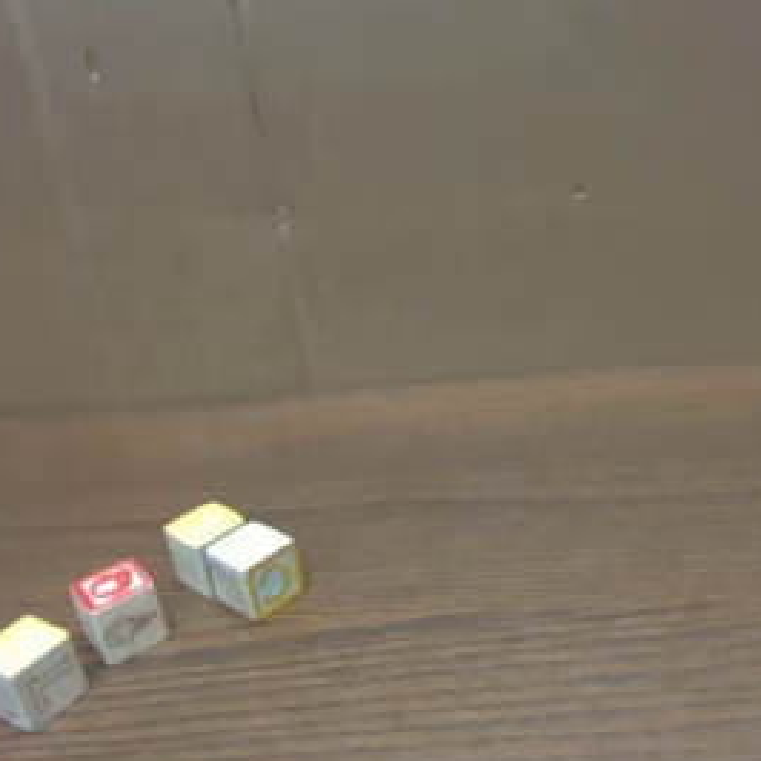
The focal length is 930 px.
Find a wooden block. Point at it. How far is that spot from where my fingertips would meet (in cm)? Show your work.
Where the fingertips would meet: pixel (421, 760), depth ≈ 9.5 cm
Wooden block: pixel (27, 670), depth ≈ 36.7 cm
Forward = object depth − fingertip depth = 36.7 − 9.5 = 27.2 cm
Right of the fingertips ≈ -15.7 cm
Down from the fingertips ≈ 6.5 cm
Distance = √(forward² + right² + down²) = √(27.2² + (-15.7)² + 6.5²) = 32.1 cm
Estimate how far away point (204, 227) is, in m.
0.606
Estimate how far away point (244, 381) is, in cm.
65.1
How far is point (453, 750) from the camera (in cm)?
33.7
